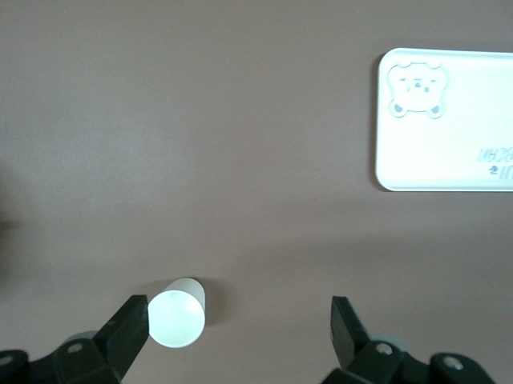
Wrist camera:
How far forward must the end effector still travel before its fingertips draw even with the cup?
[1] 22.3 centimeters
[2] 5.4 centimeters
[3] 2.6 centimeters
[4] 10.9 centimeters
1

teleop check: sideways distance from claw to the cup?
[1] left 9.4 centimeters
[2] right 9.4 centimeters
1

